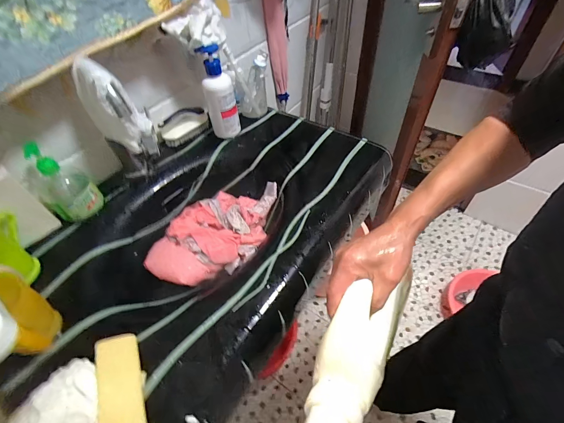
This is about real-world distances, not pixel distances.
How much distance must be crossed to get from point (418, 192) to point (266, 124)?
0.54m

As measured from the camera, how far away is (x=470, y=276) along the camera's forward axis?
1226mm

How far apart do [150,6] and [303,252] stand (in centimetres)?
53.7

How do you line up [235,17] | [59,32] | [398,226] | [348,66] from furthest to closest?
[348,66], [235,17], [59,32], [398,226]

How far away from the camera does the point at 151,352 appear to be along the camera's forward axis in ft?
1.43

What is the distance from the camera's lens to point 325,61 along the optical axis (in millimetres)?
1262

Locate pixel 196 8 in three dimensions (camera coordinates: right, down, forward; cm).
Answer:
(-18.1, -43.0, 60.6)

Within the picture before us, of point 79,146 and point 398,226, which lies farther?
point 79,146

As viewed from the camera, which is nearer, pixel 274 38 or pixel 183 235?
pixel 183 235

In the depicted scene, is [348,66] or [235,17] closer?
[235,17]

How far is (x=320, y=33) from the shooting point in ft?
3.80

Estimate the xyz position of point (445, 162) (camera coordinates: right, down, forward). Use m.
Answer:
(0.213, -0.064, 0.373)

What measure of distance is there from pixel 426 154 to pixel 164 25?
1676mm

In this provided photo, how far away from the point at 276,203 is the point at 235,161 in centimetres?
19.2

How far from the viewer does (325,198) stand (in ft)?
2.00

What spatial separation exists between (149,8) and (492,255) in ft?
5.21

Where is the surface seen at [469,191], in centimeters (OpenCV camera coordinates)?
(24.2, -2.6, 37.1)

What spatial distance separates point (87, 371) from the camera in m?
0.39

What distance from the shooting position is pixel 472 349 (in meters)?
0.46

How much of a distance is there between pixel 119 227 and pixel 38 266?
0.15 meters

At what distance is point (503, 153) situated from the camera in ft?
1.17

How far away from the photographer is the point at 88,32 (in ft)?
1.58

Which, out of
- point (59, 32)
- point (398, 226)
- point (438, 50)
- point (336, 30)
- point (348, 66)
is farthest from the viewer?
point (348, 66)
